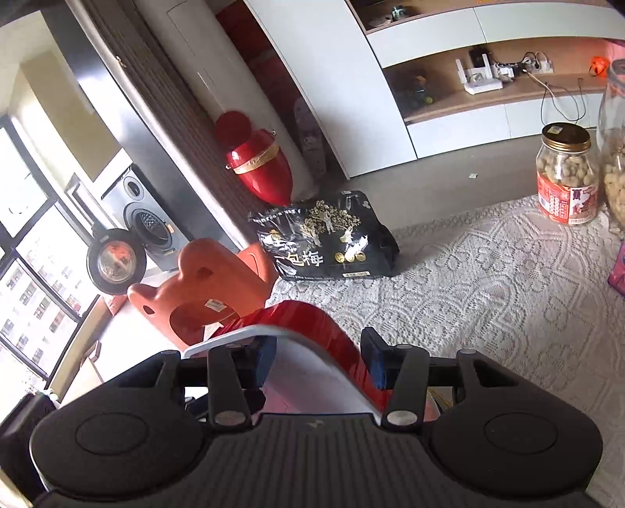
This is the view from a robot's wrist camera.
Quick one: the surface at <504, 417> nearer the lens than the red vase at <258, 164>?

Yes.

Find the distance between the red vase at <258, 164> and the surface at <303, 263>.

About 0.97 meters.

Can you tell me whether the surface at <341, 38> or the surface at <85, 232> is closer to the camera?

The surface at <341, 38>.

Which of these is closer to the viewer: the surface at <96, 224> or the surface at <116, 369>?

The surface at <116, 369>.

Distance of the surface at <261, 155> from the lens?

About 1.31 meters.

